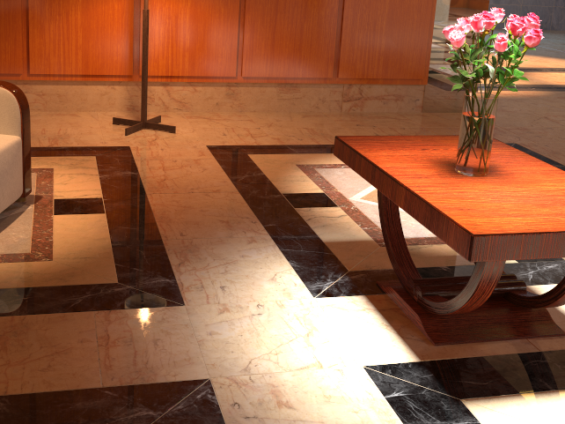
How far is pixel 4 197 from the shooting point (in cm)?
350

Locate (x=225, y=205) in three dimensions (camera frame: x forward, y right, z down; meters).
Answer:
(3.99, -0.29, -0.03)

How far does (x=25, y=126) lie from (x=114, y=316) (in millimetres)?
1358

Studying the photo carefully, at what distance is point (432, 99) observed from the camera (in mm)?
6593

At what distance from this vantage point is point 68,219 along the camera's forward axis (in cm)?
366

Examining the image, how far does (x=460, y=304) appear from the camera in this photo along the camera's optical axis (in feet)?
8.67

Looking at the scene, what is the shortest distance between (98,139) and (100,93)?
2.87 feet

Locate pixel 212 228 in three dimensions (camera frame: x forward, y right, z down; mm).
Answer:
(3670, -329, 77)

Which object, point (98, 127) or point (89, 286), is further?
point (98, 127)

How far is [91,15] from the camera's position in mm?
5569

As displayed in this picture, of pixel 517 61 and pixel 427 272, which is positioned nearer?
pixel 517 61

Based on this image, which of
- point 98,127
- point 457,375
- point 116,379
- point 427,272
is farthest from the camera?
point 98,127

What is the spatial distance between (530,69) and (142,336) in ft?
26.5

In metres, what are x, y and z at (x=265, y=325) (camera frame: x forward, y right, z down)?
(2.80, -0.06, 0.40)

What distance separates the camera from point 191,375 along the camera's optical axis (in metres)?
2.45

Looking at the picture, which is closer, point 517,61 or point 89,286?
point 517,61

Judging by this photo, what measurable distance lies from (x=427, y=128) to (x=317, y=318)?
347cm

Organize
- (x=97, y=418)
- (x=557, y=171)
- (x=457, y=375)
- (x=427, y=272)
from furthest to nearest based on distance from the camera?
(x=427, y=272), (x=557, y=171), (x=457, y=375), (x=97, y=418)

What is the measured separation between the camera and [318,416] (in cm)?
230

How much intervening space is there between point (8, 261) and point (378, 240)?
1649 mm

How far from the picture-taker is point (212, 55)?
5914 millimetres

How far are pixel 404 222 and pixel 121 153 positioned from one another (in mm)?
1869

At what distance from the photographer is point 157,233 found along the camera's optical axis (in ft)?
11.7
